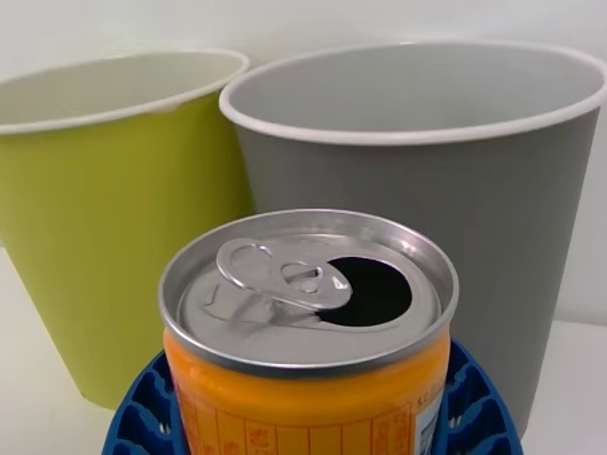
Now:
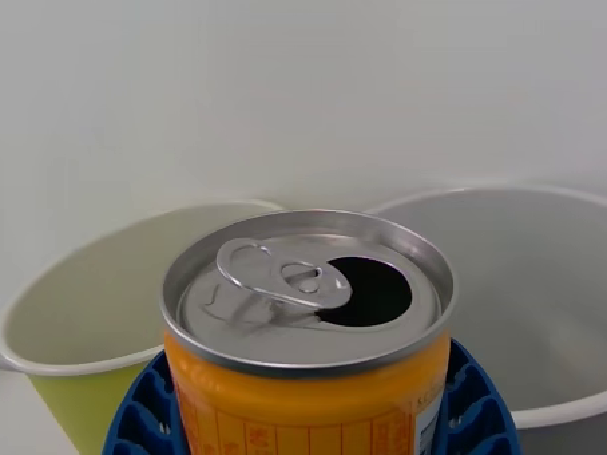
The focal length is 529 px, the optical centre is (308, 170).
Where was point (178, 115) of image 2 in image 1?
out of view
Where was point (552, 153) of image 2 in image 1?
[496, 12]
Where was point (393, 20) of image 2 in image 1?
out of view
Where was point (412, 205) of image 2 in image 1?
[359, 53]
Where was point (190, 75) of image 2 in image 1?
out of view
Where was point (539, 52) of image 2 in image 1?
out of view
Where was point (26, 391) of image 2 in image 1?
out of view
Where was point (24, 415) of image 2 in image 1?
out of view
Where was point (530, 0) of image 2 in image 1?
out of view
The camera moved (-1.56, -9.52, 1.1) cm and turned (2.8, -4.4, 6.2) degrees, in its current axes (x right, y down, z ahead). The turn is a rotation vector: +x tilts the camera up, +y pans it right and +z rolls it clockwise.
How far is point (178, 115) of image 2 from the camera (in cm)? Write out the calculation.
Match in image 1: out of view, so can't triangulate
Depth ≈ 43.2 cm
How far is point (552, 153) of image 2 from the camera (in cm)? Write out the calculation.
Match in image 1: (496, 12)
Lens distortion: small
Without the rotation = (496, 12) rotated by (-2.8, 4.4, -6.2) degrees = (523, 14)
Parallax in y = 14 − 153 = -139 px
Pixels from centre = 14 − 170 = -156 px
Depth = (focal length × move down − pixels from centre × move ahead) / parallax = (529 × (-9.52) − (-156) × 1.1) / (-139) = (-5036.08 − (-171.6)) / (-139) = -4864.48 / (-139) = 35.0 cm
